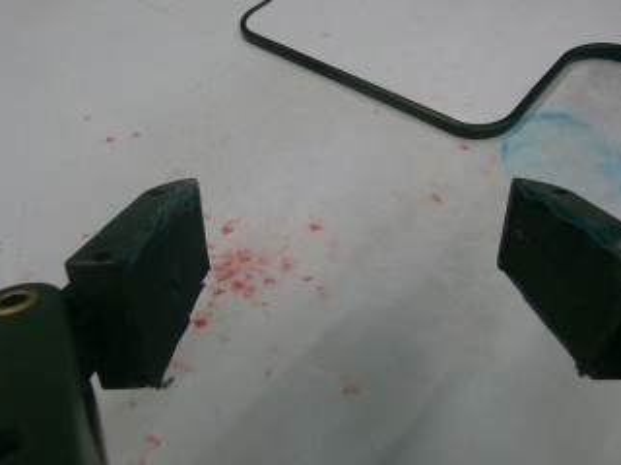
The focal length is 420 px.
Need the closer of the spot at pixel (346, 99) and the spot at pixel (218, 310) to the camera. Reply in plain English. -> In the depth comparison of the spot at pixel (346, 99) and the spot at pixel (218, 310), the closer one is the spot at pixel (218, 310).
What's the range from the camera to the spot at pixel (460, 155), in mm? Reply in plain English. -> The spot at pixel (460, 155) appears at a camera distance of 161 mm.
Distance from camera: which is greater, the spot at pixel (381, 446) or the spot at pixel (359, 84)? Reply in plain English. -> Of the two, the spot at pixel (381, 446) and the spot at pixel (359, 84), the farther is the spot at pixel (359, 84).
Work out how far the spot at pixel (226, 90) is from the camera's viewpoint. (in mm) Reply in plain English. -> The spot at pixel (226, 90) has a depth from the camera of 204 mm.
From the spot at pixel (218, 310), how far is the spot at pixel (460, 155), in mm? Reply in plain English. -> A straight line from the spot at pixel (218, 310) to the spot at pixel (460, 155) would be 107 mm long.
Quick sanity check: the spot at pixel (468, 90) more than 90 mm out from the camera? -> Yes.
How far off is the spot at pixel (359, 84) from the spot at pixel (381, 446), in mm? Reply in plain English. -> A straight line from the spot at pixel (381, 446) to the spot at pixel (359, 84) would be 146 mm long.
